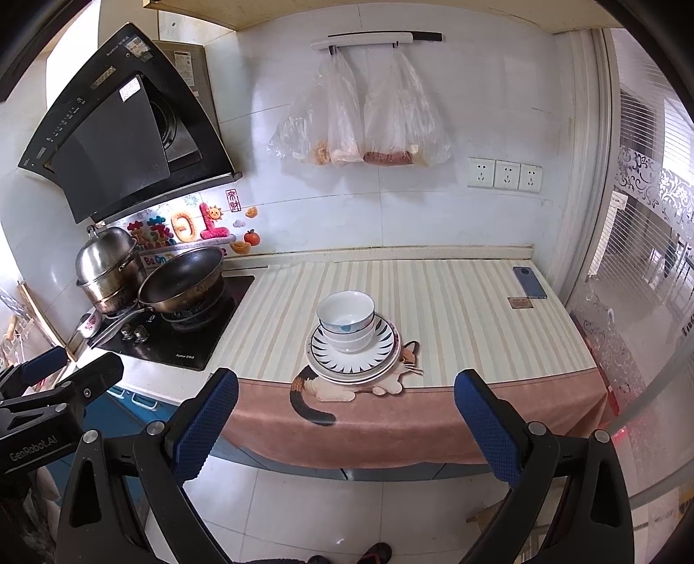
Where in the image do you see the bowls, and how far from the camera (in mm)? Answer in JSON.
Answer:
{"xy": [345, 315], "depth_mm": 528}

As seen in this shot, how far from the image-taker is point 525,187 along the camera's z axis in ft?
2.017

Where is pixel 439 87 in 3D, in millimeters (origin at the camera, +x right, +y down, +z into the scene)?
(234, -518, 487)

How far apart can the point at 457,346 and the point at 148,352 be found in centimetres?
84.1

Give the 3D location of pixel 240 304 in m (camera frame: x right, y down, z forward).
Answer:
(-0.314, 0.029, 0.754)

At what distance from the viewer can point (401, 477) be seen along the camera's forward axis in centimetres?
83.4

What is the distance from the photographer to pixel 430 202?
709 mm

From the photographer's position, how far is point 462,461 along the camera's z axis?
0.515 m

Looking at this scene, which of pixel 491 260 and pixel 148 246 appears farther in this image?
pixel 148 246

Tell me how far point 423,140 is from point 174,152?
0.683 metres

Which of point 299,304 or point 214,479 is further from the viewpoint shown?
point 214,479

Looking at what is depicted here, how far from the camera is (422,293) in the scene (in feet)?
2.280

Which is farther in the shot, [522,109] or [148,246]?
[148,246]

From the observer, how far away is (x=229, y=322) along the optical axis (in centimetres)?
69.7

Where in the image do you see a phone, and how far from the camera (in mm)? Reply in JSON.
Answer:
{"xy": [528, 282], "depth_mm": 669}

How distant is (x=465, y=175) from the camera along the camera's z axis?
63.6 cm

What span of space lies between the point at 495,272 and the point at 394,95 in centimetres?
57.7

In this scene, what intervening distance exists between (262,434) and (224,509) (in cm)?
84.0

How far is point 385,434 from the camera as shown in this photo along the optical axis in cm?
44.1
